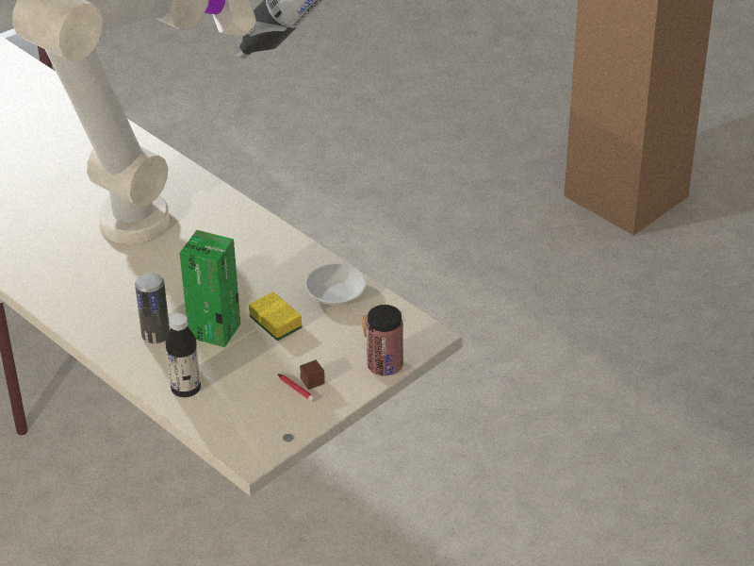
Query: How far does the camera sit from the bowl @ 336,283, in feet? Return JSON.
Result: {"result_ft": 11.3}
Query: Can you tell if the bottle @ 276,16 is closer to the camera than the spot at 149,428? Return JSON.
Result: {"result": true}
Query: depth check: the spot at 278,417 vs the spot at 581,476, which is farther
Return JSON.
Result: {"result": "spot at 581,476"}
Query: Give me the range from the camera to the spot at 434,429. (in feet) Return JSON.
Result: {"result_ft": 14.6}
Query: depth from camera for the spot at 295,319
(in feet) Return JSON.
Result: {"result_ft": 10.9}
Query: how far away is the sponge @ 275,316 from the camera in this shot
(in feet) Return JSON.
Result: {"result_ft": 10.9}
